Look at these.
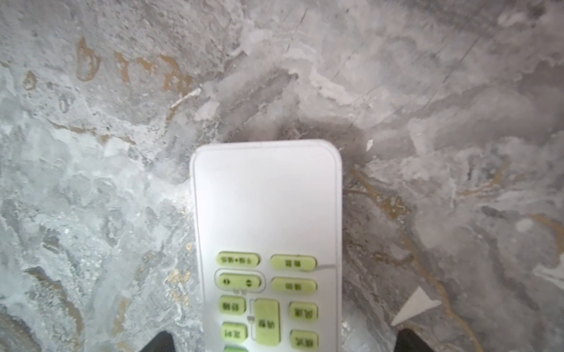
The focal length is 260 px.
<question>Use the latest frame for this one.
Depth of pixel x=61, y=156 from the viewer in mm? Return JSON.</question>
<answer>{"answer_mm": 129}</answer>
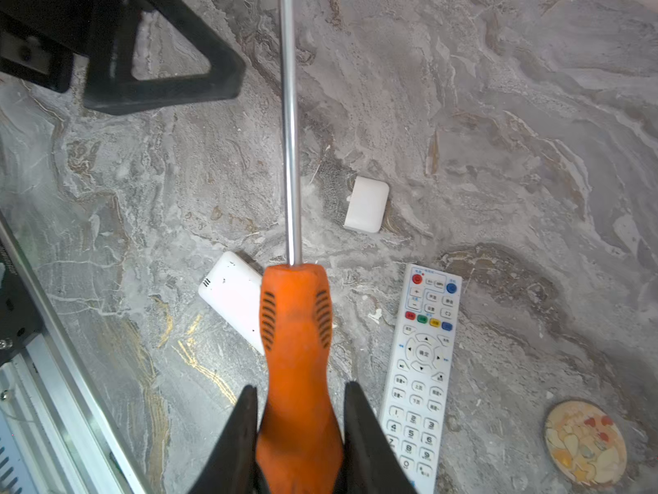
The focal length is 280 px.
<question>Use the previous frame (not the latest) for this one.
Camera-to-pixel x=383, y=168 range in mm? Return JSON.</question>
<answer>{"answer_mm": 98}</answer>
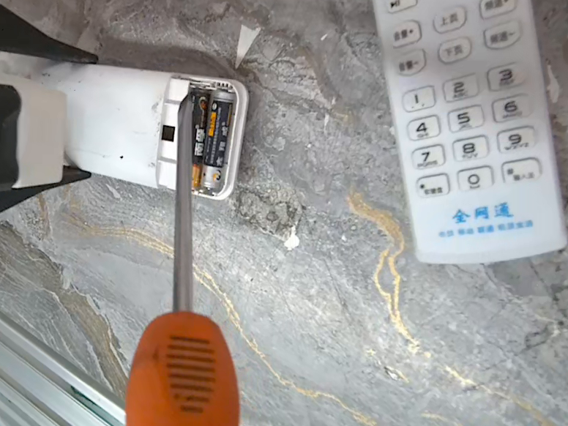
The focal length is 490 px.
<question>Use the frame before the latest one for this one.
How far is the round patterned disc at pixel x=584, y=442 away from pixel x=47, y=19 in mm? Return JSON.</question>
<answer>{"answer_mm": 434}</answer>
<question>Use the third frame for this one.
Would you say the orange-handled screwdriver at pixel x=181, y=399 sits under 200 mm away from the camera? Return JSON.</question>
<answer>{"answer": true}</answer>
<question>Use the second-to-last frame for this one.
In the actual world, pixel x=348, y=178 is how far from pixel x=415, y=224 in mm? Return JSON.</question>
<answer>{"answer_mm": 84}</answer>
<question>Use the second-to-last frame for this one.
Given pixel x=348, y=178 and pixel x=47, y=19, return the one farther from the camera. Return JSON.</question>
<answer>{"answer": "pixel x=348, y=178"}</answer>
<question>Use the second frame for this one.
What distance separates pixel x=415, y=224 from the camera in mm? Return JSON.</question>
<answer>{"answer_mm": 297}</answer>
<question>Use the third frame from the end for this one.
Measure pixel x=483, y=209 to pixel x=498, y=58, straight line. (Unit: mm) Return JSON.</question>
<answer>{"answer_mm": 47}</answer>
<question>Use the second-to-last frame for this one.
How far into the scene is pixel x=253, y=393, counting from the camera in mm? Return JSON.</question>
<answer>{"answer_mm": 85}</answer>
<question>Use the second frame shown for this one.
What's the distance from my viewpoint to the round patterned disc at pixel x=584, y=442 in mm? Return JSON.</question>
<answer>{"answer_mm": 252}</answer>
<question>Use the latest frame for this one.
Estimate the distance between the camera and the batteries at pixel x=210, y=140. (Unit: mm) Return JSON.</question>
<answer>{"answer_mm": 234}</answer>
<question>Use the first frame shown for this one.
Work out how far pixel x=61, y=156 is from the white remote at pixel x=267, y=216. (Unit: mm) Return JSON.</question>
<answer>{"answer_mm": 109}</answer>
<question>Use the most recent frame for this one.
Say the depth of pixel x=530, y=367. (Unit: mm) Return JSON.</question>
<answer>{"answer_mm": 229}</answer>
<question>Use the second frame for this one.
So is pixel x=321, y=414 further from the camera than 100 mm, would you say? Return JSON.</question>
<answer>{"answer": false}</answer>
